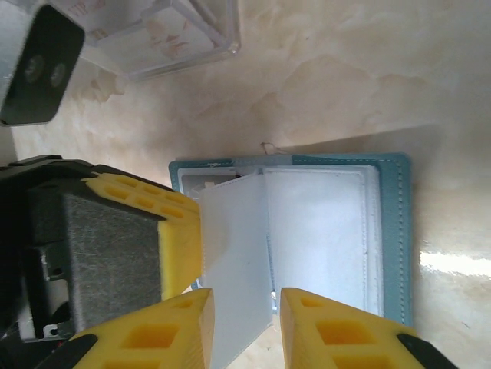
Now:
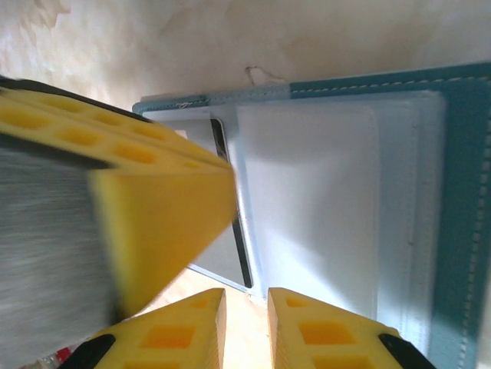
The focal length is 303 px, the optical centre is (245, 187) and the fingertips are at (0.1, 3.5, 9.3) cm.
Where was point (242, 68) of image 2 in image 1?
[258, 143]
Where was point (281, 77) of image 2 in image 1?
[285, 150]
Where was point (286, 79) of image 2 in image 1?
[288, 152]
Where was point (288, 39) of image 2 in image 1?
[291, 129]
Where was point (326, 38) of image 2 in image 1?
[314, 130]
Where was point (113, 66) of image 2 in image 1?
[155, 134]
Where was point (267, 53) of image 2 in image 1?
[276, 135]
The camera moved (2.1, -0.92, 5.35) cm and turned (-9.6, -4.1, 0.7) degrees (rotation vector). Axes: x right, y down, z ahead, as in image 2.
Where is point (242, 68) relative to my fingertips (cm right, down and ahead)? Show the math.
Match in image 1: (258, 143)
Lens distortion: small
Corrected for the turn = (258, 143) rotated by (9.6, 4.1, -0.7) degrees = (280, 89)
Shift in x = 280 − 242 = 38 px
Pixels from centre = 280 − 245 = 35 px
Depth = (focal length × move right − pixels from centre × move ahead) / shift = (303 × 2.1 − 35 × 5.35) / 38 = (636.3 − 187.25) / 38 = 449.05 / 38 = 11.8 cm
Right of the camera = (x − centre x) × depth / focal length = (242 − 245) × 11.8 / 303 = -0.1 cm
Down from the camera = (y − centre y) × depth / focal length = (68 − 187) × 11.8 / 303 = -4.6 cm
Offset = (right, down, depth) − fingertips = (-0.1, -4.6, 11.8) − (0.1, 3.5, 9.3) = (-0.2, -8.1, 2.5) cm
Is that point where the fingertips would close? no
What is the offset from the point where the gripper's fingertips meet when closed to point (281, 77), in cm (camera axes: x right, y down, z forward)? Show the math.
Match in image 1: (285, 150)
Lens distortion: small
Corrected for the turn = (285, 150) rotated by (9.6, 4.1, -0.7) degrees = (308, 95)
Shift in x = 308 − 281 = 27 px
Pixels from centre = 308 − 245 = 63 px
Depth = (focal length × move right − pixels from centre × move ahead) / shift = (303 × 2.1 − 63 × 5.35) / 27 = (636.3 − 337.05) / 27 = 299.25 / 27 = 11.1 cm
Right of the camera = (x − centre x) × depth / focal length = (281 − 245) × 11.1 / 303 = 1.3 cm
Down from the camera = (y − centre y) × depth / focal length = (77 − 187) × 11.1 / 303 = -4.0 cm
Offset = (right, down, depth) − fingertips = (1.3, -4.0, 11.1) − (0.1, 3.5, 9.3) = (1.2, -7.5, 1.8) cm
Is that point where the fingertips would close? no
